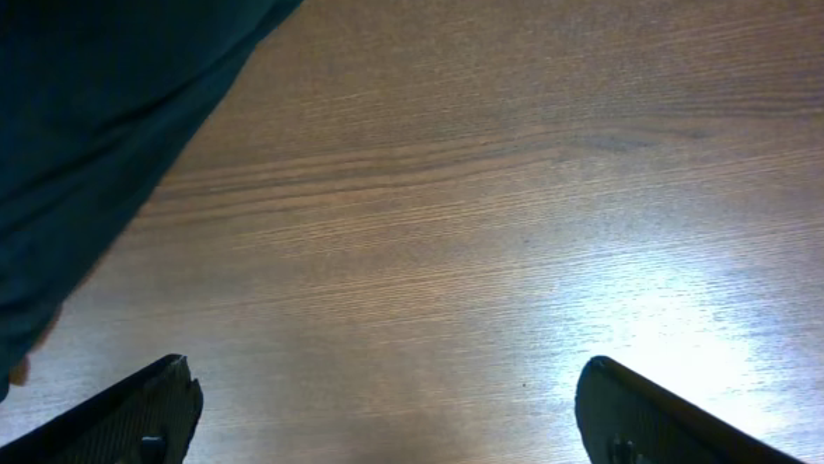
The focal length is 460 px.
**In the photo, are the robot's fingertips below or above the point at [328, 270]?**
below

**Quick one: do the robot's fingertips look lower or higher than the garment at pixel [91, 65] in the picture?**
lower

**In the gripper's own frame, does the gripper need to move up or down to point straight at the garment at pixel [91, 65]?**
up

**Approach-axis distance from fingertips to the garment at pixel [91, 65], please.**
~26.5 cm

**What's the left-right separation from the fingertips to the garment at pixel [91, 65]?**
21.3 cm to the left

